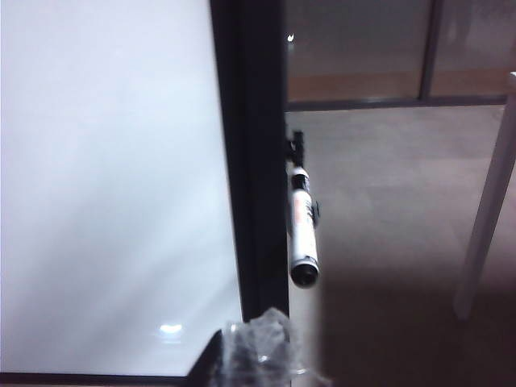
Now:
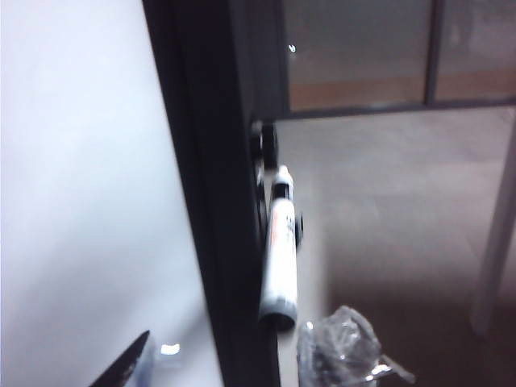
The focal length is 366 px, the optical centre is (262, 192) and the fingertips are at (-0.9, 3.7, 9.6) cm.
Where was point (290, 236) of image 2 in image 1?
[309, 218]
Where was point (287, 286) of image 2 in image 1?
[309, 251]
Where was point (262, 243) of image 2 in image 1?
[288, 221]
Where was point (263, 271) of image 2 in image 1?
[288, 242]
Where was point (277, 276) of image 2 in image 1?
[302, 243]
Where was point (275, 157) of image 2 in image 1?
[301, 157]
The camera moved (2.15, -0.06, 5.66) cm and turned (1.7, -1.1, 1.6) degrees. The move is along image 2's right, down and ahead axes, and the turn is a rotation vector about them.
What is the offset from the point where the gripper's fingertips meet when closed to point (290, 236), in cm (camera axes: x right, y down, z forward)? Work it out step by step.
Match in image 1: (309, 218)
Lens distortion: small
With the camera's turn undone = (309, 218) rotated by (-1.7, 1.1, -1.6) degrees = (317, 228)
Disparity in x = 317 - 290 = 27 px
Pixels from centre = 317 - 262 = 55 px
Depth = (focal length × move right - pixels from centre × move ahead) / disparity = (366 × 2.15 - 55 × 5.66) / 27 = (786.9 - 311.3) / 27 = 475.6 / 27 = 17.6 cm
Right of the camera = (x - centre x) × depth / focal length = (290 - 262) × 17.6 / 366 = 1.3 cm
Down from the camera = (y - centre y) × depth / focal length = (236 - 192) × 17.6 / 366 = 2.1 cm
From the fingertips = (right, down, depth) - fingertips = (1.3, 2.1, 17.6) - (-0.9, 3.7, 9.6) = (2.2, -1.6, 8.0) cm
If I closed now, would that point be between the fingertips? no
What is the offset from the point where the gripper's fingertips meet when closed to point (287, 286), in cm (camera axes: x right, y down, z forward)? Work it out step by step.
Match in image 1: (309, 251)
Lens distortion: small
With the camera's turn undone = (309, 251) rotated by (-1.7, 1.1, -1.6) degrees = (318, 261)
Disparity in x = 318 - 287 = 31 px
Pixels from centre = 318 - 262 = 56 px
Depth = (focal length × move right - pixels from centre × move ahead) / disparity = (366 × 2.15 - 56 × 5.66) / 31 = (786.9 - 316.96) / 31 = 469.94 / 31 = 15.2 cm
Right of the camera = (x - centre x) × depth / focal length = (287 - 262) × 15.2 / 366 = 1.0 cm
Down from the camera = (y - centre y) × depth / focal length = (286 - 192) × 15.2 / 366 = 3.9 cm
From the fingertips = (right, down, depth) - fingertips = (1.0, 3.9, 15.2) - (-0.9, 3.7, 9.6) = (1.9, 0.2, 5.6) cm
If I closed now, would that point be between the fingertips? no
